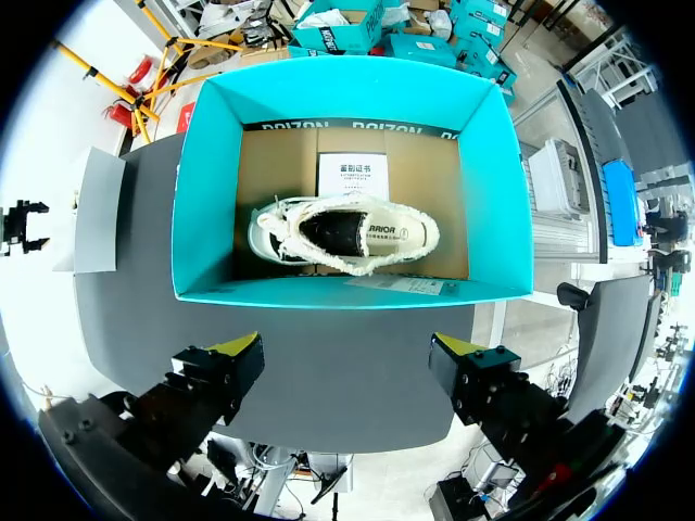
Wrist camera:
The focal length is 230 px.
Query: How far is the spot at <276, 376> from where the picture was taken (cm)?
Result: 35.0
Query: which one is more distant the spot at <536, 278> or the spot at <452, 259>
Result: spot at <536, 278>
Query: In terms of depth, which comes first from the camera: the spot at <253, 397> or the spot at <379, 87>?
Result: spot at <379, 87>
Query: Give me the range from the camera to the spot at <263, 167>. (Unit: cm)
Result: 34.3
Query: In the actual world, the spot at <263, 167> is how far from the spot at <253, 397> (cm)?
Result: 41.9
